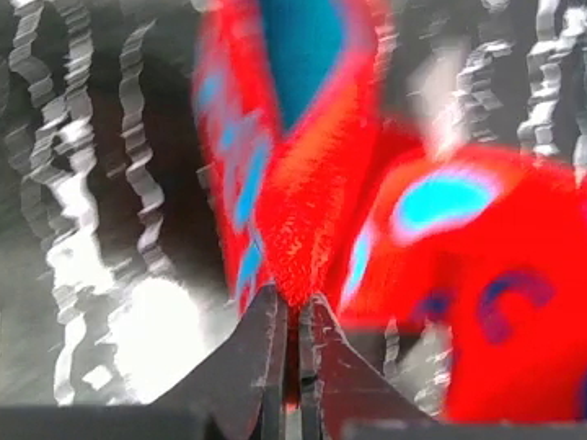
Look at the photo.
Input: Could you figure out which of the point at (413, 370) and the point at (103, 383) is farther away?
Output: point at (413, 370)
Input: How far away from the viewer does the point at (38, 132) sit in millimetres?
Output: 322
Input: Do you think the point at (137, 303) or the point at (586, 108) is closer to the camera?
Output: point at (137, 303)
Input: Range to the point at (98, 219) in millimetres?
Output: 338
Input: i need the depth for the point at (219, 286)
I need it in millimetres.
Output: 368
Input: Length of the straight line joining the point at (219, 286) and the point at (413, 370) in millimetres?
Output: 150
